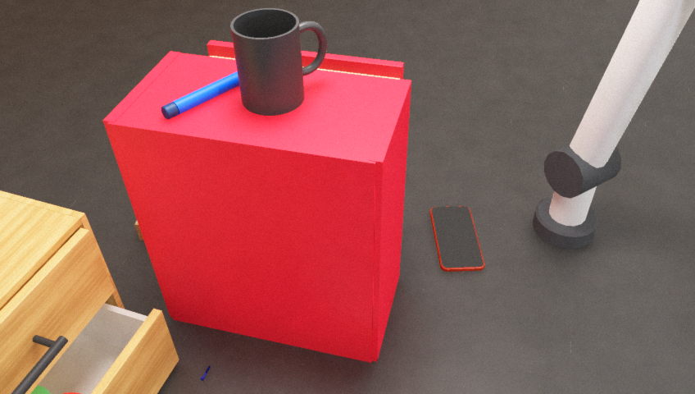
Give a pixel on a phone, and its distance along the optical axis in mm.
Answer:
(456, 239), 1010 mm

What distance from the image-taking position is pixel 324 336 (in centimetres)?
83.4

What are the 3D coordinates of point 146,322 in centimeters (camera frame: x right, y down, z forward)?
(-25.0, 15.6, 75.6)

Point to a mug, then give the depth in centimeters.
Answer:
(273,59), 63.2 centimeters

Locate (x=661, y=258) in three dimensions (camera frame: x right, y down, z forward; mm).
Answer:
(509, 99, 983)

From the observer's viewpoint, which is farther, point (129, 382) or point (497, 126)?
point (497, 126)

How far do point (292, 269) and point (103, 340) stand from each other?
1.047 feet

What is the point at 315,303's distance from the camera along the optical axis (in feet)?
2.588

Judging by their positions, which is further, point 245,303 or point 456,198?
point 456,198

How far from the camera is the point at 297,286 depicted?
775 millimetres

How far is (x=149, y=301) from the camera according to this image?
0.933 meters

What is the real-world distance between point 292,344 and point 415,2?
116.6 centimetres

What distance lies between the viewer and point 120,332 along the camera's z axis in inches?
32.54

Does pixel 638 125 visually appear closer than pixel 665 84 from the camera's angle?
Yes

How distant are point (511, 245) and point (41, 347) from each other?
0.704 meters

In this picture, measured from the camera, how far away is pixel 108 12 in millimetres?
1697

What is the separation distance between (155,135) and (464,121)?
30.32 inches

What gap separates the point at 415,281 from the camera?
0.954m

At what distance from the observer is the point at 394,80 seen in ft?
2.393
